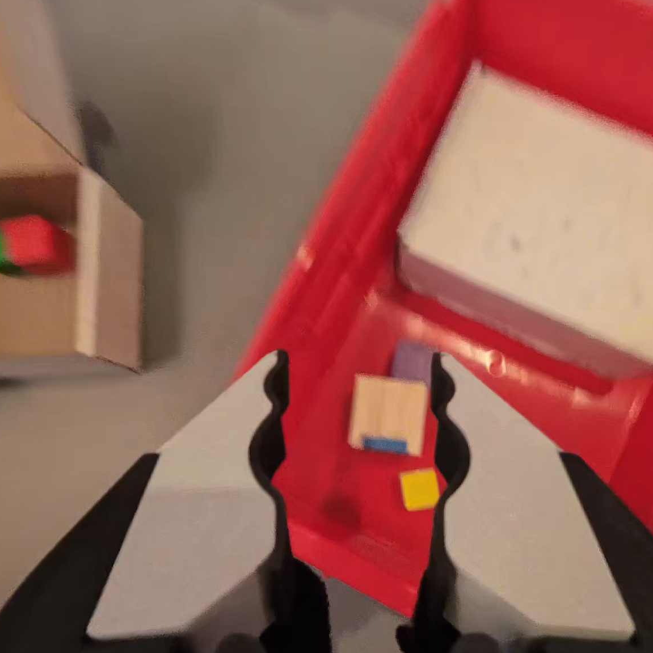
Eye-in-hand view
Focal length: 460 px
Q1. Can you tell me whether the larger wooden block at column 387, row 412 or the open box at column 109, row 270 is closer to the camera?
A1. That would be the larger wooden block.

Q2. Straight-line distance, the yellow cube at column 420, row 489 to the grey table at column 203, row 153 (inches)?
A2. I get 10.4 in.

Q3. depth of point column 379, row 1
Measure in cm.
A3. Estimated at 35.6 cm.

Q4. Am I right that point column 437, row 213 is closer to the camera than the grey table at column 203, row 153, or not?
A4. Yes.

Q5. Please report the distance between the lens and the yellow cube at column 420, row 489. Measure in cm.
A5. Depth: 24.7 cm.

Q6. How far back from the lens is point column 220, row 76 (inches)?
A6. Maybe 14.0 in.

